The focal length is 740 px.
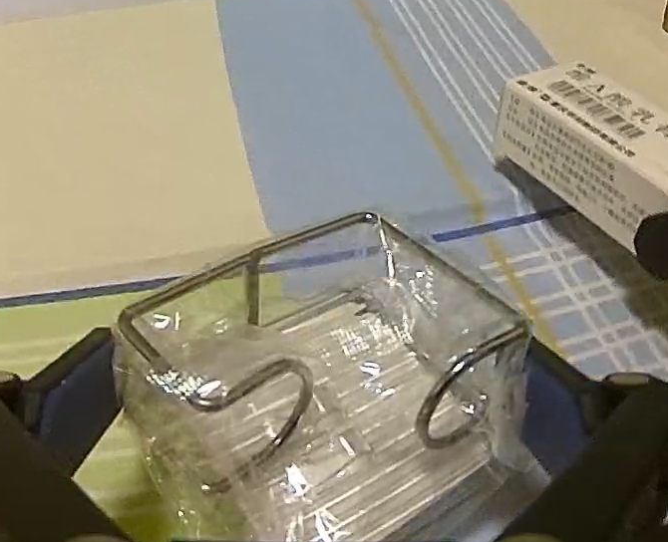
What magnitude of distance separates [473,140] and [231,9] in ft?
0.450

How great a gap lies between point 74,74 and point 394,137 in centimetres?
13.6

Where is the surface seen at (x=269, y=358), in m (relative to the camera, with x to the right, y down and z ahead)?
(-0.012, 0.017, 0.140)

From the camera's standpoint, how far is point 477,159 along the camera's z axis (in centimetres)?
26.5

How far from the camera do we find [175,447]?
128 mm

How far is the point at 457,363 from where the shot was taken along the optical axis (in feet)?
0.458

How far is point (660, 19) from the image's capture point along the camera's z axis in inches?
13.79

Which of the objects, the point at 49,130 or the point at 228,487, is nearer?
the point at 228,487

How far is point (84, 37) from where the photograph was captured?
308 millimetres

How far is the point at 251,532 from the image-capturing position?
0.121 m

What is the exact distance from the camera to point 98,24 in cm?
31.6

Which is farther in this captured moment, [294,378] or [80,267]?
[80,267]

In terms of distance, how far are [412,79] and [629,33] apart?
130 mm

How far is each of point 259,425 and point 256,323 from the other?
0.92 inches

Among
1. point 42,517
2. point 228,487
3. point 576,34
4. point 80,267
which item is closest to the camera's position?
point 42,517

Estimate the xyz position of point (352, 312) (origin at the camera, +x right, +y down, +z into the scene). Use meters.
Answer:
(0.004, 0.008, 0.152)

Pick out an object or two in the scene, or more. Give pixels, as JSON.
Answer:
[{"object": "clear plastic-wrapped wire holder", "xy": [320, 386]}]

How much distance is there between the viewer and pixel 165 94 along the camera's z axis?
28.2cm
